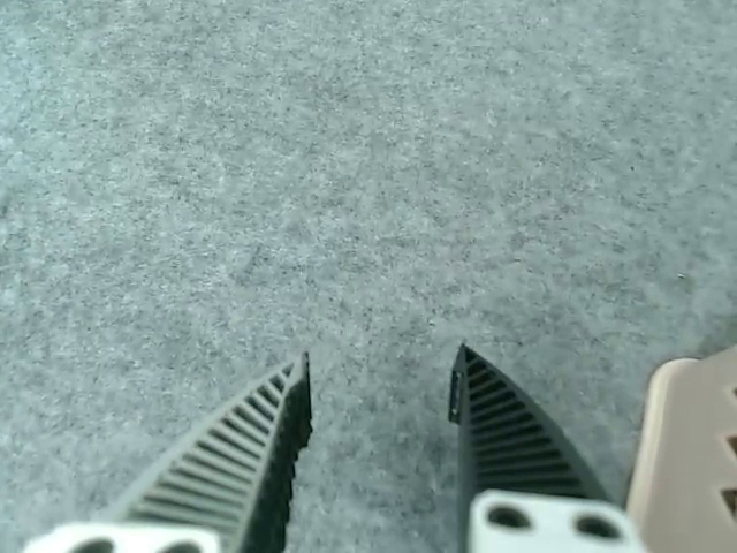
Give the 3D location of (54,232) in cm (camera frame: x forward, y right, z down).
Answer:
(19.0, -10.9, -1.4)

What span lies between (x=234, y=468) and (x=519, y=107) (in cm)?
19.1

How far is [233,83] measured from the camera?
8.55 inches

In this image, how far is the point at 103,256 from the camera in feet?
0.617

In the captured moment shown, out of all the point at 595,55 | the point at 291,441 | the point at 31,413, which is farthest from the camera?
the point at 595,55

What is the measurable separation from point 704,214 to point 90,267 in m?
0.237

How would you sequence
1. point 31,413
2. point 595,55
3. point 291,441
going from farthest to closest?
point 595,55 → point 31,413 → point 291,441

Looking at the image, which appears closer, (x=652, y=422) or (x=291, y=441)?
(x=291, y=441)

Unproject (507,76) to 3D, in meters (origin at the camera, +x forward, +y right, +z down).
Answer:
(0.229, 0.065, -0.085)

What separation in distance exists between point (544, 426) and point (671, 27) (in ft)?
0.753

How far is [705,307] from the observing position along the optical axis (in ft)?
0.660

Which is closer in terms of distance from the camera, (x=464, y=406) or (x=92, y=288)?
(x=464, y=406)

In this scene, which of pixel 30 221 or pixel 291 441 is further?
pixel 30 221

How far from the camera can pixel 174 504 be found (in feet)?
0.273

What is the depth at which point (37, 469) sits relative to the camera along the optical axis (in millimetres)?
166

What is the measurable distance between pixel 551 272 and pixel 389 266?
0.062 meters

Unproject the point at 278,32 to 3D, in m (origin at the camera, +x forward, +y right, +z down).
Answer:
(0.229, -0.035, -0.104)

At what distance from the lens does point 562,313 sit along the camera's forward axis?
0.642 feet

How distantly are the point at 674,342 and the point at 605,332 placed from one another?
27mm

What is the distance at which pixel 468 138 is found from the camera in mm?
216

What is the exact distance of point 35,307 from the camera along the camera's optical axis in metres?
0.181

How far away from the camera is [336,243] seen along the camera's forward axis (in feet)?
0.644

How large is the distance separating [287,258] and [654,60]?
18.8cm
